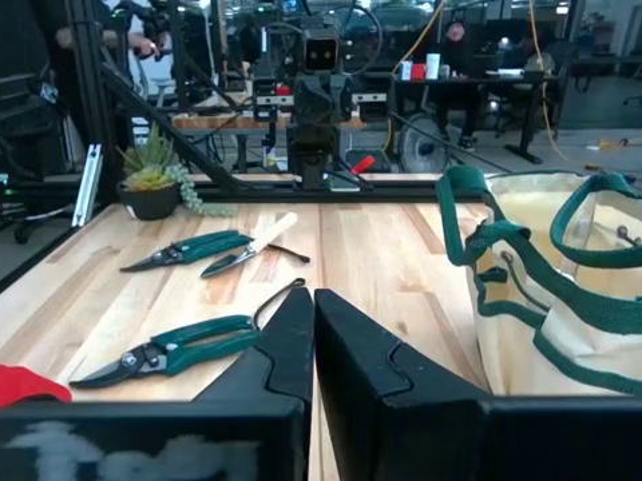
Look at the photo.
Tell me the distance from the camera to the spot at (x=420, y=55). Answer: roughly 3.74 m
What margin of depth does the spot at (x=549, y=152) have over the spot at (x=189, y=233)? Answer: roughly 3.44 m
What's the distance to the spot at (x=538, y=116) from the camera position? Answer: roughly 4.32 m
